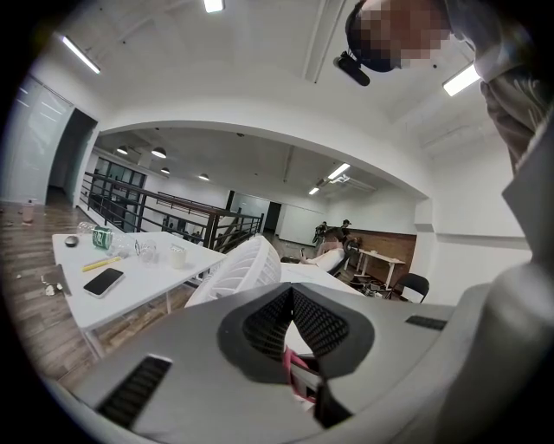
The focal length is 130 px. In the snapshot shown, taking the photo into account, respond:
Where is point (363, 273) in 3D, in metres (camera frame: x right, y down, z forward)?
(2.122, 1.622, 3.220)

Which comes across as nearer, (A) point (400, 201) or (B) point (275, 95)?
(B) point (275, 95)

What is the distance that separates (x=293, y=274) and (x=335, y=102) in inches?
92.04

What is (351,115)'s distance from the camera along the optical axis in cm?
156.2

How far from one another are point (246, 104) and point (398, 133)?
8.356ft

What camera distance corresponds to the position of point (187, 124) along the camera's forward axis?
4.642 ft

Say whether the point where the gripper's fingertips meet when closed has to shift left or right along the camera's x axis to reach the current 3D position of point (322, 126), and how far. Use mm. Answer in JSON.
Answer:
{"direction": "right", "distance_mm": 450}

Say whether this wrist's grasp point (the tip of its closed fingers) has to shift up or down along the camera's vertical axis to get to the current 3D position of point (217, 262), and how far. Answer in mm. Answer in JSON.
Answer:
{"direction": "down", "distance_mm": 199}

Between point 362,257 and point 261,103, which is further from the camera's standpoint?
point 362,257

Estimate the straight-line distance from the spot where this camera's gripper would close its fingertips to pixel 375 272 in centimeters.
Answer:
400.3

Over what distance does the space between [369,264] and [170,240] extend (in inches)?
166.97

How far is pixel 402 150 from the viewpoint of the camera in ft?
5.38

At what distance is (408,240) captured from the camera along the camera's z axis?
90.63 inches

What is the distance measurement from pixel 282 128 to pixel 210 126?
1.03 meters

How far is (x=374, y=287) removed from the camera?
228.0 centimetres

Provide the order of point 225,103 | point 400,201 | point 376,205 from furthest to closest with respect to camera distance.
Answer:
point 376,205
point 400,201
point 225,103

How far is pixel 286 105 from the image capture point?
1478 millimetres

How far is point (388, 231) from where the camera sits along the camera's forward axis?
9.601 ft

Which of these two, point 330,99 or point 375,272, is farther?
point 375,272

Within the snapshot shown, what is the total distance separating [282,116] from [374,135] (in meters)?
1.40

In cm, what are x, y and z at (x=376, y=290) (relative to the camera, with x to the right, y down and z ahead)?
(186.5, 156.6, 223.5)

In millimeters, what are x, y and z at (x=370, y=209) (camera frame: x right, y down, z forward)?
(2623, -225, 3775)

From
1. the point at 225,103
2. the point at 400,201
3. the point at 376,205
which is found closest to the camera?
the point at 225,103

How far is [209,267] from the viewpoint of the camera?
55.5 centimetres

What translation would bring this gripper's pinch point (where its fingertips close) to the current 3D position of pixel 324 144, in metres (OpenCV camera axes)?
(0.448, -0.969, 1.389)

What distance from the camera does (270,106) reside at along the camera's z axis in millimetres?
1459

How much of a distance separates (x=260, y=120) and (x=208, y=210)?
1.30m
